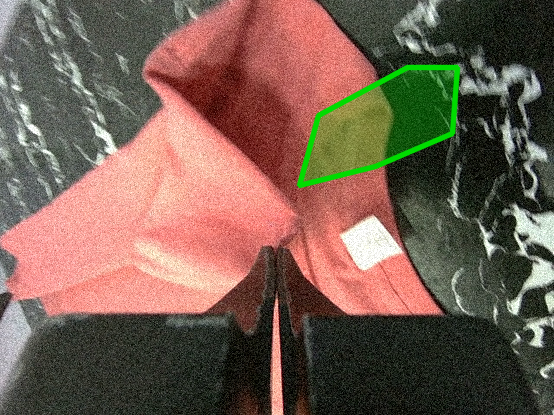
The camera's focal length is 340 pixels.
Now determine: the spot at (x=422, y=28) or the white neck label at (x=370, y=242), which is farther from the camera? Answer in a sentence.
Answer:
Of the spot at (x=422, y=28) and the white neck label at (x=370, y=242), the one sitting further away is the white neck label at (x=370, y=242).
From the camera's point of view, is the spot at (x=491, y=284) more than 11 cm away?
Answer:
Yes.
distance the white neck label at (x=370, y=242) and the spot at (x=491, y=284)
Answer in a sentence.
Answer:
The 3D distance between the white neck label at (x=370, y=242) and the spot at (x=491, y=284) comes to 6.6 cm.
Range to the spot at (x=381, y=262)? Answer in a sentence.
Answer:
The spot at (x=381, y=262) appears at a camera distance of 20.7 cm.
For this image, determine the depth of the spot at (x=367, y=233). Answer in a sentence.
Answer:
The depth at the spot at (x=367, y=233) is 20.5 cm.
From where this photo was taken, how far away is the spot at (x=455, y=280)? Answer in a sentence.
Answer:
The photo places the spot at (x=455, y=280) at a depth of 18.8 cm.
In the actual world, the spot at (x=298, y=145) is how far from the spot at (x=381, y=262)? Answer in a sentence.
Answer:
Taking depth into account, the spot at (x=298, y=145) and the spot at (x=381, y=262) are 8.8 cm apart.
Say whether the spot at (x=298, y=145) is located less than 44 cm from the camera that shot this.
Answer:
Yes.
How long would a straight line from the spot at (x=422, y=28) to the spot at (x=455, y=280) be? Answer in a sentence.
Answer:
As the crow flies, the spot at (x=422, y=28) to the spot at (x=455, y=280) is 13.4 cm.
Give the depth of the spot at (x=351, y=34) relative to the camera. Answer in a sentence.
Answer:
The distance between the lens and the spot at (x=351, y=34) is 18.2 cm.
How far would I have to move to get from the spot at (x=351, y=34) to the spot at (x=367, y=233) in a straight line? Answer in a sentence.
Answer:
The actual distance between the spot at (x=351, y=34) and the spot at (x=367, y=233) is close to 11.2 cm.
